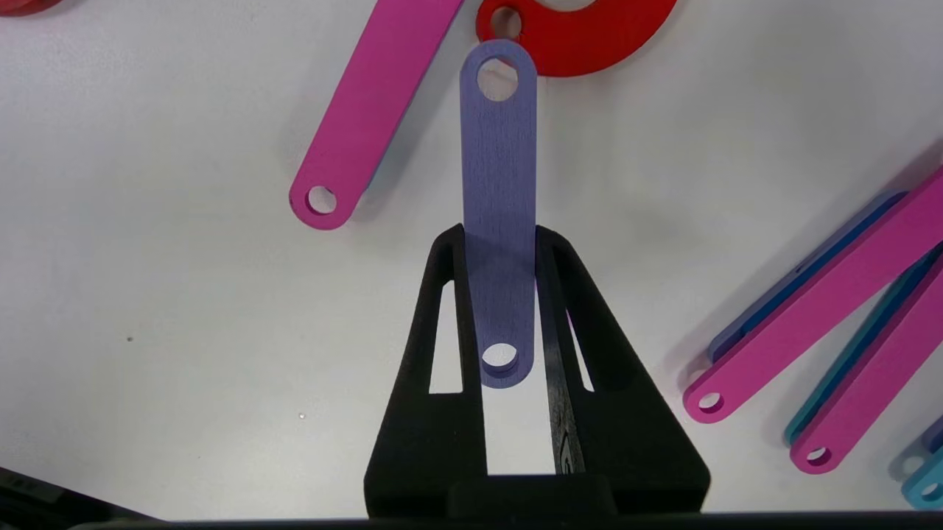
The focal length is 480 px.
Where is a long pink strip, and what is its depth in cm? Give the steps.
Position in the image: (367, 111)
Endpoints: (336, 87), (401, 120)
Apparent size = sqrt((401 - 336)^2 + (120 - 87)^2) = 73 px
True size ≈ 2.1 cm
Distance from the camera = focal length * true size / apparent size = 480 * 2.1 / 73 = 13.8 cm
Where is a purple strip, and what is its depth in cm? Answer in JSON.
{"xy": [498, 168], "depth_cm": 11.6}
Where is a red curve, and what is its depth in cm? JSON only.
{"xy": [581, 44], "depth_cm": 13.8}
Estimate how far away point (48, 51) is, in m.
0.14
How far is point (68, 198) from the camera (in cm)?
15.8
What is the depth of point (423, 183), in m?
0.16
